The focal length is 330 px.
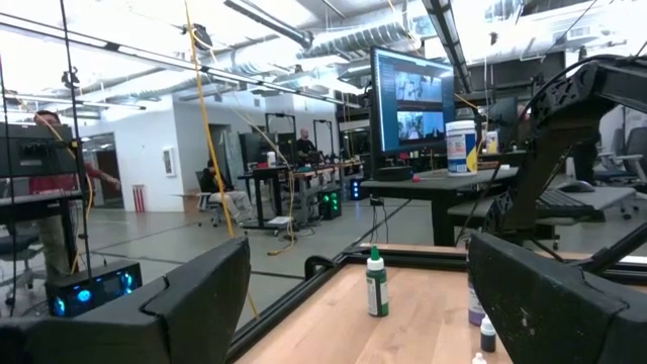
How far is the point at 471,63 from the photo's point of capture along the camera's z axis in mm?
4839

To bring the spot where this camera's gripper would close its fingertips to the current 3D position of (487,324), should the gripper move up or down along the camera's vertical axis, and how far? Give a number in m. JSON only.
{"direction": "down", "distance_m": 0.172}

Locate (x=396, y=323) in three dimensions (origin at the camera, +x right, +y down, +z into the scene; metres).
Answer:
(0.115, 0.225, 0.533)

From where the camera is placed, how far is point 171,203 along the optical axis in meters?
6.077

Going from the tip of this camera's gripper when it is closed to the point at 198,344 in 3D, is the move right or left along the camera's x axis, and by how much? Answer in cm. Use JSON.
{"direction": "left", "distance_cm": 3.8}

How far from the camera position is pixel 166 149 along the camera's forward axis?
19.484 feet

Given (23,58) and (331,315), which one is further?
(23,58)

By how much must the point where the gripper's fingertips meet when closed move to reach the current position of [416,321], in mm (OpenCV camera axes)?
(136, 203, 422)

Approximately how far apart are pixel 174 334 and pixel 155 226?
5689 mm

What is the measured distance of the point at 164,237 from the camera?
447.9cm

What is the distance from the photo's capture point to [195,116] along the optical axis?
238.07 inches

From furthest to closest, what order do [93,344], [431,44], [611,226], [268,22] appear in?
[431,44]
[268,22]
[611,226]
[93,344]

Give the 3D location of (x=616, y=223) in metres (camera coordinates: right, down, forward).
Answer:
(2.895, 0.388, 3.233)

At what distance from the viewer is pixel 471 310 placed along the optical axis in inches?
20.21

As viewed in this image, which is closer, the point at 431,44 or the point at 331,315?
the point at 331,315

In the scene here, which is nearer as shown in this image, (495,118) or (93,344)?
(93,344)

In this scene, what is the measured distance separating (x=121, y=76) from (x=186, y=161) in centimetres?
171.3

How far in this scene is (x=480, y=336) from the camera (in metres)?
0.449

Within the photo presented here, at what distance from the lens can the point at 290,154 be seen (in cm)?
458.6

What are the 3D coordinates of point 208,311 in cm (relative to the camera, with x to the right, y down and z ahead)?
(-2.7, 3.0, 7.6)

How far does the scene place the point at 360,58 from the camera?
514.5cm

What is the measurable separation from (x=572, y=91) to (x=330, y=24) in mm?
4425

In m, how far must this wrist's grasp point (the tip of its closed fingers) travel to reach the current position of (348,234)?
4.028

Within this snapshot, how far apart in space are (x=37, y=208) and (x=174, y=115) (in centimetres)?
378.8

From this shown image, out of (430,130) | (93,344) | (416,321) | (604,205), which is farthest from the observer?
(430,130)

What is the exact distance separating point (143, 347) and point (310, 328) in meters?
0.527

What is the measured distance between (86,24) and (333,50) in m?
2.990
